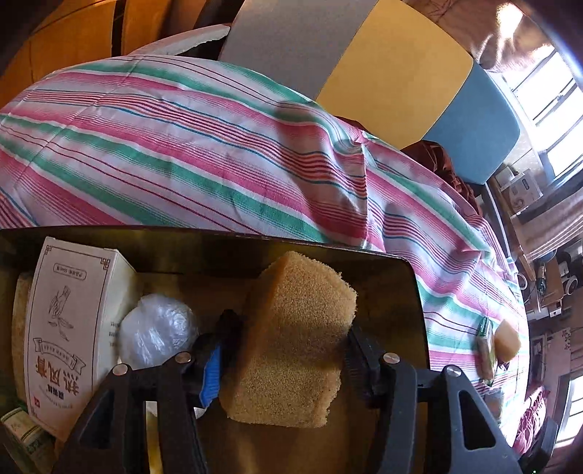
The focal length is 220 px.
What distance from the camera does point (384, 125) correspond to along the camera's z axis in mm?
604

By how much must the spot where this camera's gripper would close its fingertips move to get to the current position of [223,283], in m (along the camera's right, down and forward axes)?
(-0.039, -0.017, 0.003)

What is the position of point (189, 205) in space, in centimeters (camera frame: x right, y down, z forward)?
(-6.9, -3.5, 14.6)

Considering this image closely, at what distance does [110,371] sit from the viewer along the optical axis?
55 mm

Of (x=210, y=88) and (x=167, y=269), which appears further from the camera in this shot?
(x=210, y=88)

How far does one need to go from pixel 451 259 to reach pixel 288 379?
10.93 inches

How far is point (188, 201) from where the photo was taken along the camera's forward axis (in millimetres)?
147

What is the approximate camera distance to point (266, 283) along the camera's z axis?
93 millimetres

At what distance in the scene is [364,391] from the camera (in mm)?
63

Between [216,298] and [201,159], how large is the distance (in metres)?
0.11

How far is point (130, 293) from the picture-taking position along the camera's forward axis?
0.298ft

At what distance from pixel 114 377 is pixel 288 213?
6.04 inches

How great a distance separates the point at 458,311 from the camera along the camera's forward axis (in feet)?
0.71

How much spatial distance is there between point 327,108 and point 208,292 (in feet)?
2.36

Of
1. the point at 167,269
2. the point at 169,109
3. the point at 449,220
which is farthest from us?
the point at 449,220

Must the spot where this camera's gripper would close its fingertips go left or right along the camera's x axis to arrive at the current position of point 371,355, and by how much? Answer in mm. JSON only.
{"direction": "right", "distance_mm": 32}

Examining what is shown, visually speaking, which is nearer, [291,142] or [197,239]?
[197,239]

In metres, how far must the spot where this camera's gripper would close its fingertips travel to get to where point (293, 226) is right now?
0.07

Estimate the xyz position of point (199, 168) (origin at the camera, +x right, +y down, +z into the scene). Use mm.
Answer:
(-70, -69, 160)

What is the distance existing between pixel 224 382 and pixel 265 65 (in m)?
0.80

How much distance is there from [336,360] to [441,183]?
37.7 cm

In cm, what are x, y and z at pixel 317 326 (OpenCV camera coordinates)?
(1.2, 2.9, 8.7)

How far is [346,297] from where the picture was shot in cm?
9.3

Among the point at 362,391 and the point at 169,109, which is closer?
the point at 362,391

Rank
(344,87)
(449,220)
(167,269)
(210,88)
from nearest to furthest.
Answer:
(167,269)
(210,88)
(449,220)
(344,87)

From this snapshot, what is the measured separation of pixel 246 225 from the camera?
6.13 inches

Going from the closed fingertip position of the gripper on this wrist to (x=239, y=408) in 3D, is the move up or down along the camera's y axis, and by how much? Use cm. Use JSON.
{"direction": "down", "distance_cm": 2.9}
